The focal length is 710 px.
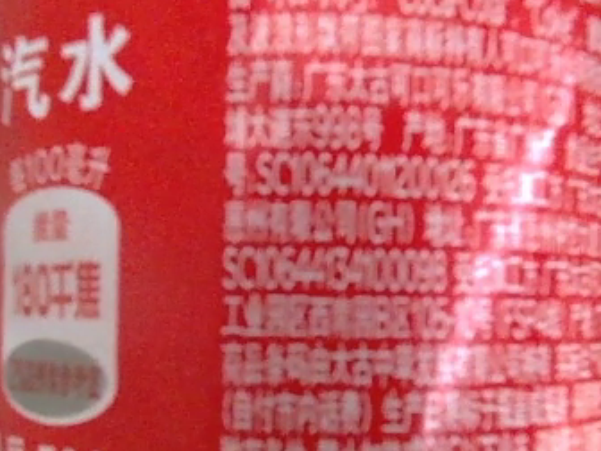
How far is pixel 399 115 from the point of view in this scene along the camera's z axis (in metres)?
0.054

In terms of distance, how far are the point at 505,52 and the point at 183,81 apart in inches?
0.99

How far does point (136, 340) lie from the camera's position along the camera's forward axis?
0.053 metres

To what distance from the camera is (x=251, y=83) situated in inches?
2.11

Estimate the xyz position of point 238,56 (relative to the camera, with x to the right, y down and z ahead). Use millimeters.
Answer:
(-5, -12, 54)

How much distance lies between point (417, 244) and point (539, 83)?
1.7cm

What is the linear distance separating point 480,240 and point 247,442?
2.4cm

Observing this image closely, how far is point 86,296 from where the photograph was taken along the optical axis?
5.6 cm

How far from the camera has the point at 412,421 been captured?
0.052 metres

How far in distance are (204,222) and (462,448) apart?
27 millimetres

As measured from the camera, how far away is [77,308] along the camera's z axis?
0.056 m

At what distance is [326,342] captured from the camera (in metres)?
0.052

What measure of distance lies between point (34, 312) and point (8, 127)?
0.054 feet

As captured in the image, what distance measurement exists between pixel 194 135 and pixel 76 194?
0.011 m

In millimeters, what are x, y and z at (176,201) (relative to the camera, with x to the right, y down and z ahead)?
(-9, -2, 54)

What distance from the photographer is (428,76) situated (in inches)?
2.15

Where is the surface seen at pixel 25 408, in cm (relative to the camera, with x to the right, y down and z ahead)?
(-2.4, 1.6, 5.8)

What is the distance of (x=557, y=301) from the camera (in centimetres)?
5.9
